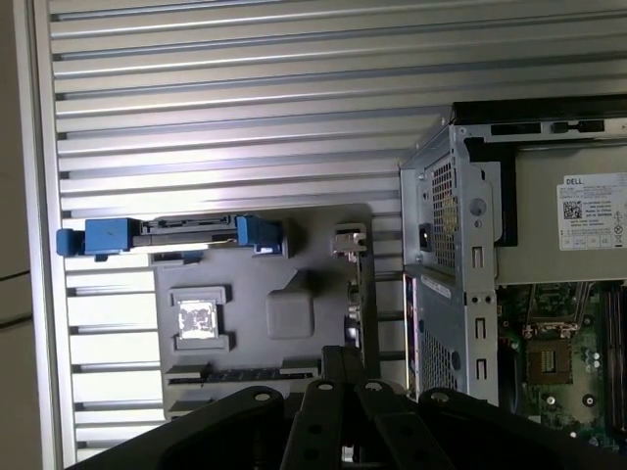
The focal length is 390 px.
what depth is the spot at pixel (133,350) at
[centimeters] A rough figure will do. About 39 centimeters.
Tell me how much more distant the ram near (255,375) is than the spot at pixel (299,447). [centimeters] A rough figure will do. About 29 centimeters.
is the spot at pixel (61,206) further away than 30 centimeters from cam Yes.
depth of the spot at pixel (132,397)
[centimeters] A rough figure will do. About 39 centimeters.
Can you estimate how far the spot at pixel (168,168) is from the spot at pixel (132,397) in centimeters? A rough figure will do. About 23 centimeters.
If I'm looking through this camera, how far away is the spot at pixel (168,168) in centimeters? A rough figure will do. About 39 centimeters.
How far would I have to move to get from the spot at pixel (184,191) to the spot at pixel (61,206) in a straight line in centimeters? A rough figure will do. About 13 centimeters.
